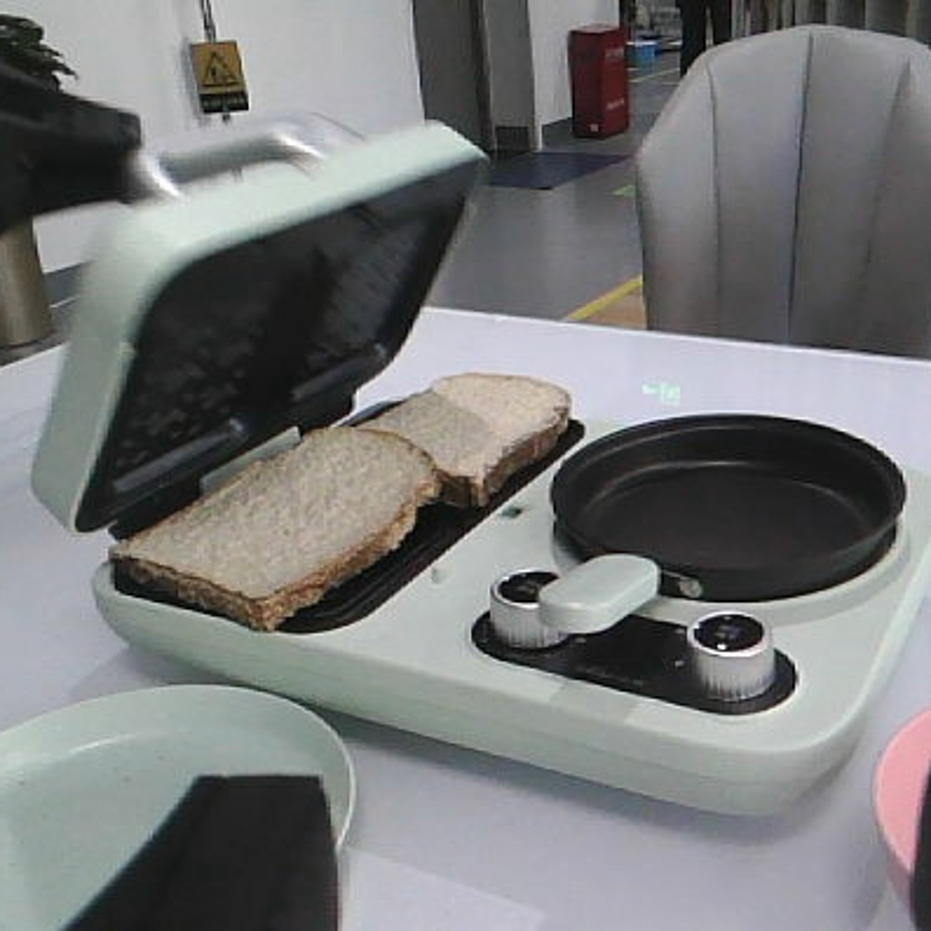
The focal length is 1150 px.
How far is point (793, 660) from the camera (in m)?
0.439
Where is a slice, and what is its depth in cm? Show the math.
Position in the image: (259, 549)
Edges: (177, 597), (421, 453)
Apparent span = √((421 - 177)² + (597 - 453)²) = 283 px
Physical span ≈ 13.4 cm
Depth = focal length · physical span / apparent span = 1150 · 13.4 / 283 = 54.5 cm
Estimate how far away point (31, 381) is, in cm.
95.0
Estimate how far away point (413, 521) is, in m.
0.535
